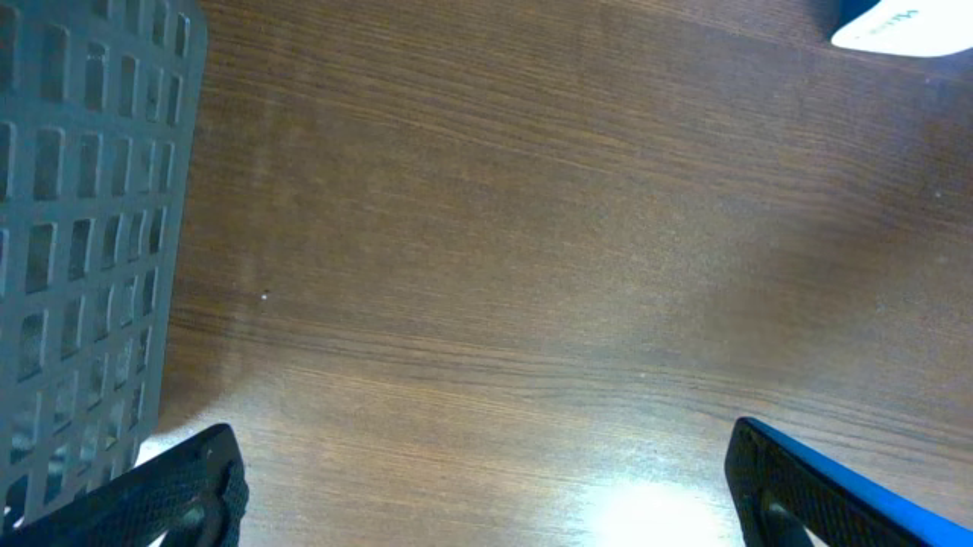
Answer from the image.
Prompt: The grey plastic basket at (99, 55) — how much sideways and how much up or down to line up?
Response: Needs 16.8 centimeters to the left and 6.4 centimeters up to point at the grey plastic basket at (99, 55).

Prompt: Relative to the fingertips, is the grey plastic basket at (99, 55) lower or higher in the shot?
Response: In the shot, the grey plastic basket at (99, 55) appears higher than the fingertips.

